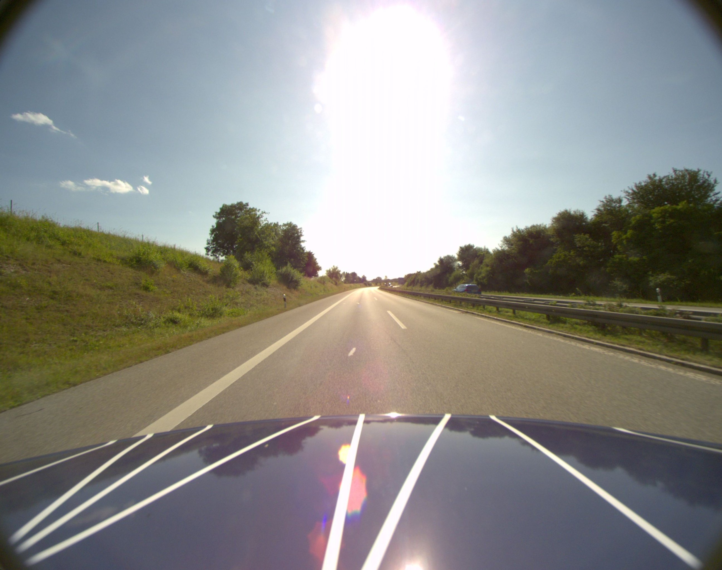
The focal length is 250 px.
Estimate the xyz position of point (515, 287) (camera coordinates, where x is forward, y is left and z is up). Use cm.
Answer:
(3944, -2377, 1)

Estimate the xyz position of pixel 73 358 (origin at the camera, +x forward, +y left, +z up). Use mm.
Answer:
(7037, 8011, -1959)

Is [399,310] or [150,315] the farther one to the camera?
[399,310]

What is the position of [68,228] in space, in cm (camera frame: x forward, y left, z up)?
(1493, 1732, 348)

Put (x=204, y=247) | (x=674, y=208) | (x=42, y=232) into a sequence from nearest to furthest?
1. (x=42, y=232)
2. (x=674, y=208)
3. (x=204, y=247)

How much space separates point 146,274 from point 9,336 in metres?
8.52

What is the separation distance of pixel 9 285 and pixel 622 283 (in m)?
36.2

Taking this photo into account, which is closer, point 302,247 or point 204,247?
point 204,247

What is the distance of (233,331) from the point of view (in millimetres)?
9226

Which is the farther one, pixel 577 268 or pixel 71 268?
pixel 577 268

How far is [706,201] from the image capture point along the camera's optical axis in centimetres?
2106

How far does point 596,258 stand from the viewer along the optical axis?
2615 cm

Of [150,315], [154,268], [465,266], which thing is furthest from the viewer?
[465,266]

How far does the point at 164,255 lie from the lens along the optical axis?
1841cm

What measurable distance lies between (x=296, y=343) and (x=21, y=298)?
29.5ft

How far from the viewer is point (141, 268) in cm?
1472

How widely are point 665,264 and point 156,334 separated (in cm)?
3271

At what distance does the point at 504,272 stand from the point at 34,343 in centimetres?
4521

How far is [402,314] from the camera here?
13.4 m

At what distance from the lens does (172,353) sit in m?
6.44

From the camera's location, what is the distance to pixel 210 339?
7.90 m

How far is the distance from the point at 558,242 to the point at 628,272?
15262mm

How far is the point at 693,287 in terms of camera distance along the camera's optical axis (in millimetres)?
17310
